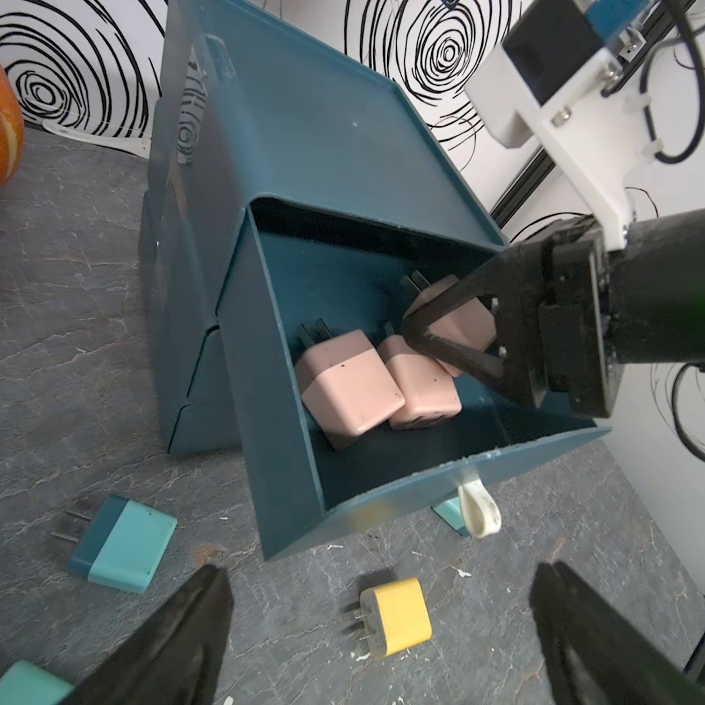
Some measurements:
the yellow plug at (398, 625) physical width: 1.9 in.
